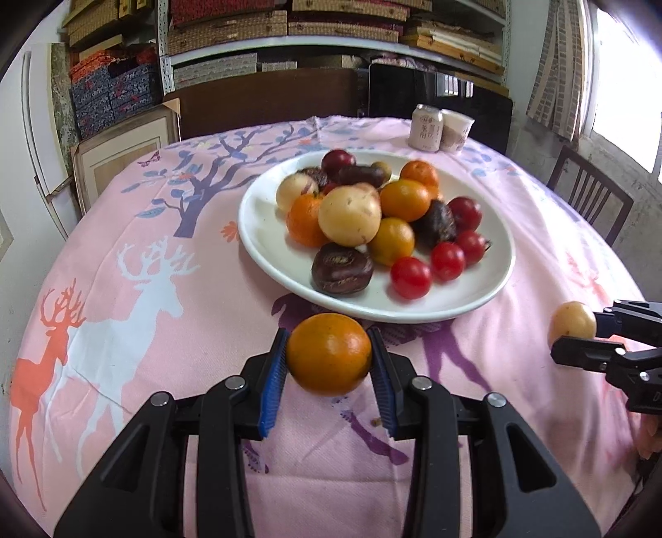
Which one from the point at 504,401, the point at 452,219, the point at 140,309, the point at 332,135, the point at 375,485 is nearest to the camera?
the point at 504,401

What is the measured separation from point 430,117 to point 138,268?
51.0cm

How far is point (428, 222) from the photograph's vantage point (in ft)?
0.65

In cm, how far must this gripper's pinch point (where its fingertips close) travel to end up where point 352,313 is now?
2.0

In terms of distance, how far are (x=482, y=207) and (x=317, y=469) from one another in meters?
0.28

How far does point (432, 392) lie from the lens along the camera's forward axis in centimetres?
7.1

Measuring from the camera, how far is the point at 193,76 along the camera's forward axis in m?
0.78

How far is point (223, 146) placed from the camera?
43.3 centimetres

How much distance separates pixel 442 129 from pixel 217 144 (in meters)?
0.46

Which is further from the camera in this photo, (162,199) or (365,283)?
(162,199)

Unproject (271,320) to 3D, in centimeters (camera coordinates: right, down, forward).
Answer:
(-3.8, 3.3, 17.0)

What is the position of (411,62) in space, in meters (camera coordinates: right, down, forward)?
(0.436, -1.095, 0.938)

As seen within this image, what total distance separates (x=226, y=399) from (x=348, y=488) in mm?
89

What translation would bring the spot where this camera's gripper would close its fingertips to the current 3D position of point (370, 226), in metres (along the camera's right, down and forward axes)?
(0.028, -0.065, 0.032)

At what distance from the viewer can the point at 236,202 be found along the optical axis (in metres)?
0.28

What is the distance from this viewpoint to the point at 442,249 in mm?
181

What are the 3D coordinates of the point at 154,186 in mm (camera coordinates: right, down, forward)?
(-279, -138, 325)

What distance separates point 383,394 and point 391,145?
474 mm

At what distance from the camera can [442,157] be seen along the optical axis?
0.42 metres

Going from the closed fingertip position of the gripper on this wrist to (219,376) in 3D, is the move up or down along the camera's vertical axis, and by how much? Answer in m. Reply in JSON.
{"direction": "down", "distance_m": 0.030}

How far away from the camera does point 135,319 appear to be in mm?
157

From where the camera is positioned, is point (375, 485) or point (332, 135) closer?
point (375, 485)

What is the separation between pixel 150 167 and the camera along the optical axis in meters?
0.39

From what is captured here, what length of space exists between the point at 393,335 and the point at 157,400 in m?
0.14

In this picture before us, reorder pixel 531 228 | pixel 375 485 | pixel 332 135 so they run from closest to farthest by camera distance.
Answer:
1. pixel 375 485
2. pixel 531 228
3. pixel 332 135

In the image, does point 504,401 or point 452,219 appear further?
point 452,219

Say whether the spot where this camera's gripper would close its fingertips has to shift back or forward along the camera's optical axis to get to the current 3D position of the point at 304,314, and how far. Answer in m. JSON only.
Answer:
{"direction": "forward", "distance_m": 0.044}
